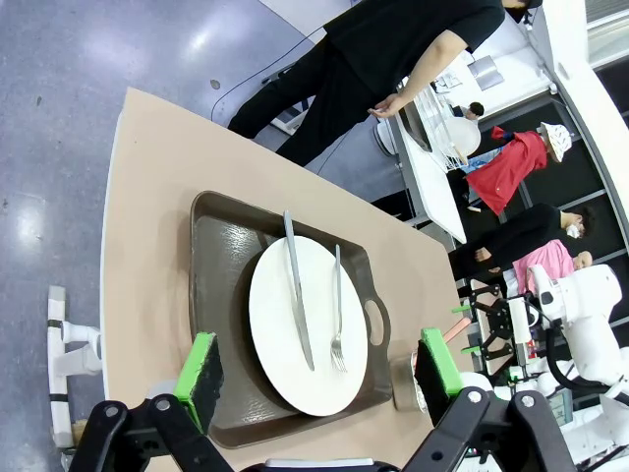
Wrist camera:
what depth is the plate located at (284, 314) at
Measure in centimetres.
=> 45.2
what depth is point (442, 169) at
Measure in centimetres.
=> 180.5
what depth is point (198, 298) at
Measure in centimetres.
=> 37.0
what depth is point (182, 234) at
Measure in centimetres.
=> 38.6
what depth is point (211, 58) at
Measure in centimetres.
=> 196.9
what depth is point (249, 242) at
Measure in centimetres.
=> 46.5
